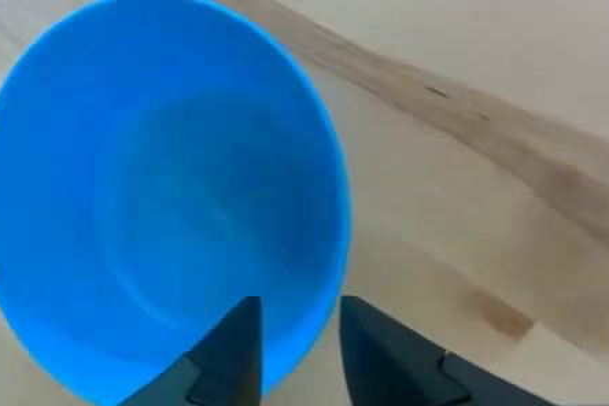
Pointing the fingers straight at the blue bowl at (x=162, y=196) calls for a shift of 5.1 cm left and 1.3 cm up.
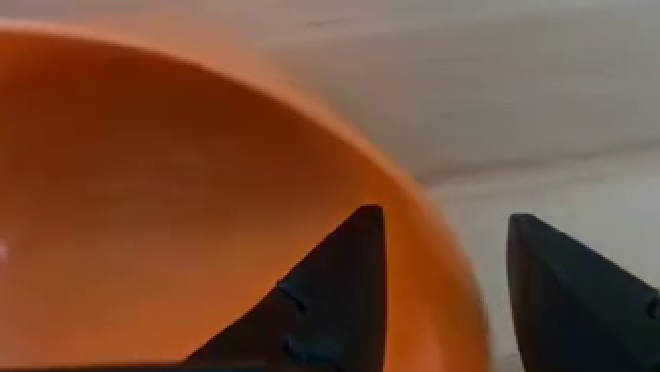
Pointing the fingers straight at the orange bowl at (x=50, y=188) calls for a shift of 7.7 cm left and 0.2 cm up.
